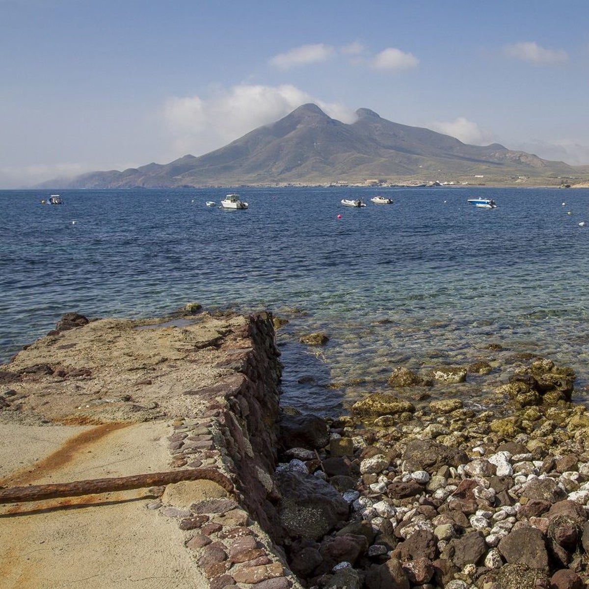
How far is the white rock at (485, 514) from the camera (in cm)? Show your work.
Edge pixels: (476, 511), (492, 516)
Real size ~ 36.4 cm
Size in the image = sqrt((492 - 476)**2 + (516 - 511)**2) = 17 px
Focal length ~ 580 px
Distance = focal length * real size / size in the image = 580 * 36.4 / 17 = 1241.9 cm
